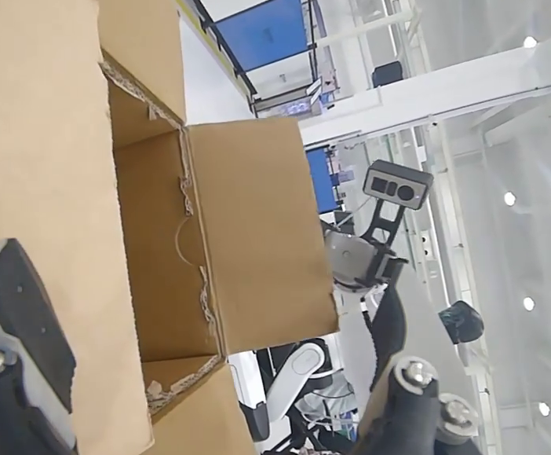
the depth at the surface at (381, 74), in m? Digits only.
6.125
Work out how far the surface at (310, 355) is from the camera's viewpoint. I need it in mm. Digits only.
1898
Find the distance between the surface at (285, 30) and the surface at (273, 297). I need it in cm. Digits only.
430.4
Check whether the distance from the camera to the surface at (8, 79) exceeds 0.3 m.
no
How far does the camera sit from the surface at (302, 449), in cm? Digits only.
233.2
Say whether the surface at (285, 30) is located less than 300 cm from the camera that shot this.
no
